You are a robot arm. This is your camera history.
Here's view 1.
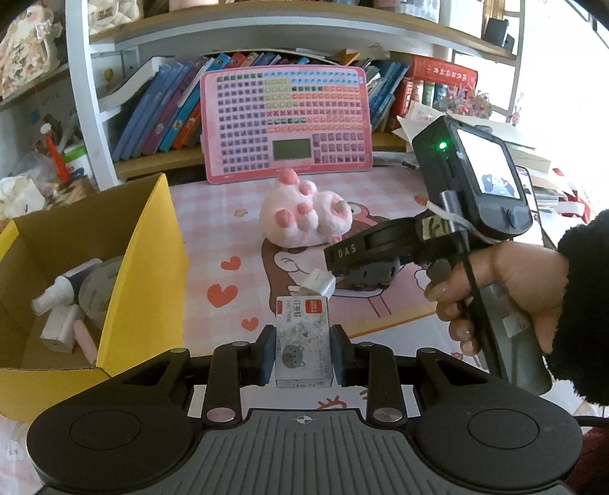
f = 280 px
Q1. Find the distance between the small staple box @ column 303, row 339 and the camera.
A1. 13.3 cm.

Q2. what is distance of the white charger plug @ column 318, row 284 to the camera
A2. 27.1 cm.

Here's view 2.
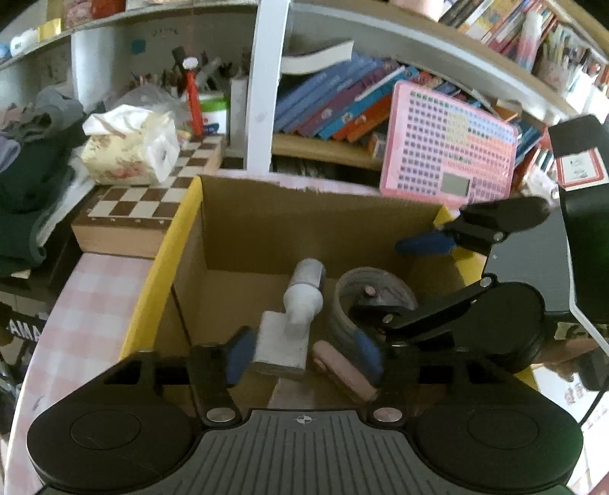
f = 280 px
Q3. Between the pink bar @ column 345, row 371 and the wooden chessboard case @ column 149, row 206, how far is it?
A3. 27.8 cm.

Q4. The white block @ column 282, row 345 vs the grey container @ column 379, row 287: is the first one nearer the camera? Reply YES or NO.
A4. YES.

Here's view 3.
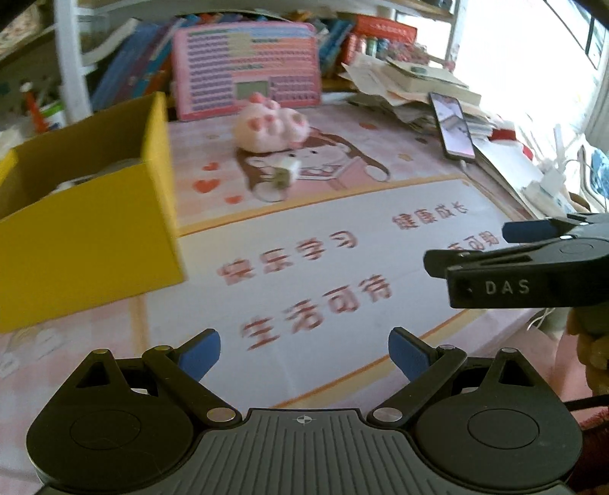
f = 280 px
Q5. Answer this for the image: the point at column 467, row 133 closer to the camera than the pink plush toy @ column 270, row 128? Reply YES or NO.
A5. NO.

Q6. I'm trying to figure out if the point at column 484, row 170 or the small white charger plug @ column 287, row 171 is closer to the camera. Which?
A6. The small white charger plug @ column 287, row 171.

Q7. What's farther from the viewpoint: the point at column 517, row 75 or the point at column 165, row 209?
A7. The point at column 517, row 75.

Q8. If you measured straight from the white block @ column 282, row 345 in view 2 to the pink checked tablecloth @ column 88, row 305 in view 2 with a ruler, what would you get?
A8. 22.0 cm.

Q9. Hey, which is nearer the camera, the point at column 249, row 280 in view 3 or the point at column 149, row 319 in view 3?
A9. The point at column 149, row 319 in view 3.

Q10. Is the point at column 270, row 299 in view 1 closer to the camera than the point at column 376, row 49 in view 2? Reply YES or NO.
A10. YES.

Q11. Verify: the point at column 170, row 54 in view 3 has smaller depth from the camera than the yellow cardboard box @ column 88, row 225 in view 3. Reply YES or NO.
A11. NO.

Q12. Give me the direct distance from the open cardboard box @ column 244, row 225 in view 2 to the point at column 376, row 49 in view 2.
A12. 59.0 cm.

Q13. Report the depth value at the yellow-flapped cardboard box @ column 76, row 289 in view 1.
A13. 23.0 cm.

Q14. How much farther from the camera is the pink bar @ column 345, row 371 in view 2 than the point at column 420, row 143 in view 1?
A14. 5.8 cm.

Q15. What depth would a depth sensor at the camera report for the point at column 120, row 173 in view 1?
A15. 46.5 cm.

